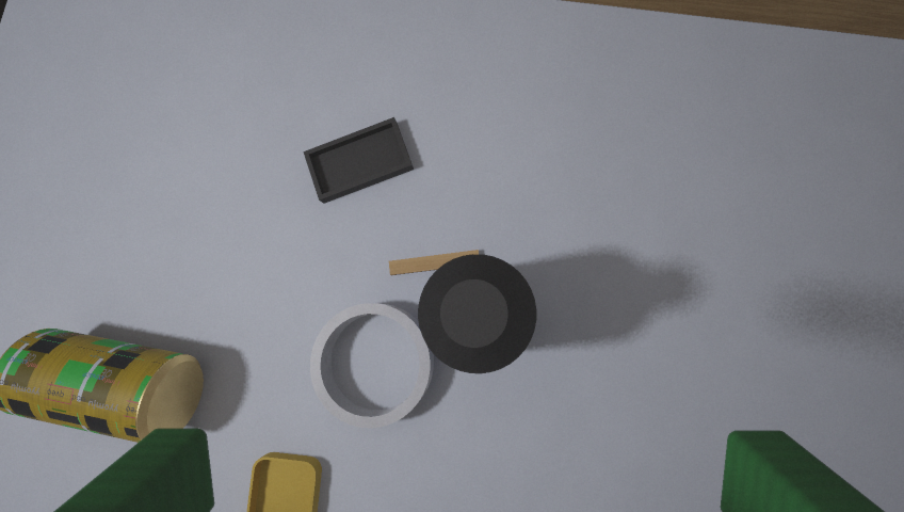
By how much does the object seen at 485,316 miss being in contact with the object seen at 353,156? About 99 mm.
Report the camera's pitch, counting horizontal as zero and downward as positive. About 82 deg.
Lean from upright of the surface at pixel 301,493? About 90 deg.
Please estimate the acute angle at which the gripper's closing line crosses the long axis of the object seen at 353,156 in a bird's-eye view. About 20 deg.
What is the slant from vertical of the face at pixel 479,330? About 90 deg.
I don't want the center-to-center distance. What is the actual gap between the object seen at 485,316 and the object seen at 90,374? About 192 mm.
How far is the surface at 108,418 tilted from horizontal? About 21 deg.
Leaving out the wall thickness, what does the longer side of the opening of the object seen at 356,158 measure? About 74 mm.
